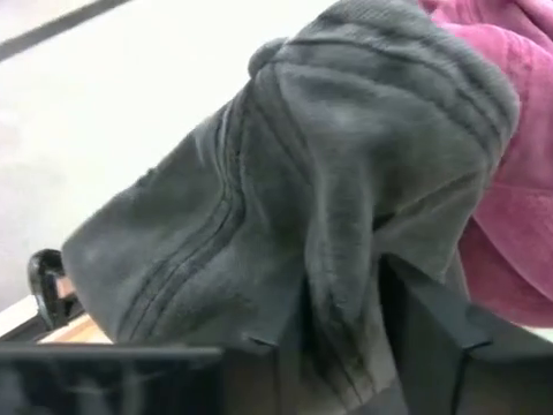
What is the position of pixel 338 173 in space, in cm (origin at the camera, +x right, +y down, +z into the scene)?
(1.5, -0.8, 8.8)

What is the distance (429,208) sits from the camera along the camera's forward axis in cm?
9.9

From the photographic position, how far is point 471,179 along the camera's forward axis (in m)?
0.096

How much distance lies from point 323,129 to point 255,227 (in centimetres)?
3.3

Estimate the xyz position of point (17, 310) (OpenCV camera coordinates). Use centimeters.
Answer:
(-25.6, 10.3, 39.1)

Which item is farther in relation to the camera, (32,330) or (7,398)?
(32,330)

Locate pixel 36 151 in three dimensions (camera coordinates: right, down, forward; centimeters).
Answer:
(-86.0, -20.1, 141.8)

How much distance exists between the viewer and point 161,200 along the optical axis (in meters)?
0.120

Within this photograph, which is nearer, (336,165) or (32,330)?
(336,165)

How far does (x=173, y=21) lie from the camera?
1551 mm

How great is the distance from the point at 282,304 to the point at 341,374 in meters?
0.032

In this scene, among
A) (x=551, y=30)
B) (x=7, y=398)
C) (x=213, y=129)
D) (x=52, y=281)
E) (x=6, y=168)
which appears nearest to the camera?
(x=7, y=398)

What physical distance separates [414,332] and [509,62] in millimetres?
137

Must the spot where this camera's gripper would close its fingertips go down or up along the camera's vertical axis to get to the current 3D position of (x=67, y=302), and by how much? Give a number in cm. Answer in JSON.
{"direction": "down", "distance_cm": 7.4}

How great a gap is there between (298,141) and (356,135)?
1.5 centimetres

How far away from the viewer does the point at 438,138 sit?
9.0 centimetres

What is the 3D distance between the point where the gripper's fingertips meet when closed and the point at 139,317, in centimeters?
6.2

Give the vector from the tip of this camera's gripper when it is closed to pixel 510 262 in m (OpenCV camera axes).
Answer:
(0.107, 0.010, 0.083)

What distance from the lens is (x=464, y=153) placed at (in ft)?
0.298

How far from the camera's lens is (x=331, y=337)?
86 mm

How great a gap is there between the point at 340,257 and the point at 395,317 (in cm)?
1.9

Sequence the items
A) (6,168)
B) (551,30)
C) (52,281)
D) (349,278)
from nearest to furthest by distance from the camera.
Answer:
(349,278), (551,30), (52,281), (6,168)

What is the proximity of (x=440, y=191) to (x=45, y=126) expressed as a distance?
1641 millimetres

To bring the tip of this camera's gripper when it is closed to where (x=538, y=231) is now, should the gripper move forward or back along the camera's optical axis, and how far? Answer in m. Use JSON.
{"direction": "forward", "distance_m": 0.070}

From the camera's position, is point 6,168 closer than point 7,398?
No

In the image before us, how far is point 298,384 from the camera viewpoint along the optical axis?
84 millimetres

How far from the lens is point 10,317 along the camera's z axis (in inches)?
15.31
